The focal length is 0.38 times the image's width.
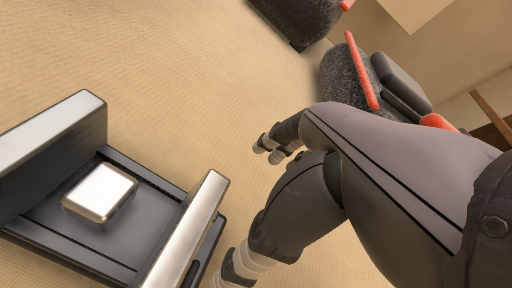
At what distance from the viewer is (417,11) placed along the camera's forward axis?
1.40 meters

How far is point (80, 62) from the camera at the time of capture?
1.028 ft

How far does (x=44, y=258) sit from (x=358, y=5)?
242.3cm

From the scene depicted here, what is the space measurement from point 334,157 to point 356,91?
0.54m

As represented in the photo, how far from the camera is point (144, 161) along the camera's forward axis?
0.962ft

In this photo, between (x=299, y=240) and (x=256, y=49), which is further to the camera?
(x=256, y=49)

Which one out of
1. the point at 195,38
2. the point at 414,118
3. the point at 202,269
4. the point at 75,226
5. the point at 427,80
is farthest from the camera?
the point at 427,80

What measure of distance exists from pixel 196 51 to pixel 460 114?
8.262 feet

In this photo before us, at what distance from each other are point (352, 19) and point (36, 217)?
7.926ft

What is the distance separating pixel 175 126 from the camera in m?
0.35

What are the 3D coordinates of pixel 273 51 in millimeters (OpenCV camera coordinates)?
(58, -308, 676)

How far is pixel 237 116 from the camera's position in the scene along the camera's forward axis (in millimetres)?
438

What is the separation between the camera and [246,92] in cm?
49.5

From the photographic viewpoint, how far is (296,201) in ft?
0.26

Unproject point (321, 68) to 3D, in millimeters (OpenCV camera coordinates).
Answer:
(232, -267, 718)

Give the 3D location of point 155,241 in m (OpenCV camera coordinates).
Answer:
(-0.115, 0.111, 0.231)

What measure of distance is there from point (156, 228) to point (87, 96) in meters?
0.16

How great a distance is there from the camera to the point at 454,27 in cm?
174.3

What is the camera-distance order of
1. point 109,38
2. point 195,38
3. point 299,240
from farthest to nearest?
1. point 195,38
2. point 109,38
3. point 299,240

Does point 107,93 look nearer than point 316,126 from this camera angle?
No

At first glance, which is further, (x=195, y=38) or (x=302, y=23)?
(x=302, y=23)

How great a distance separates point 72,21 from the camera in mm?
339

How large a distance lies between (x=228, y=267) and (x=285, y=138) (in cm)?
9.2
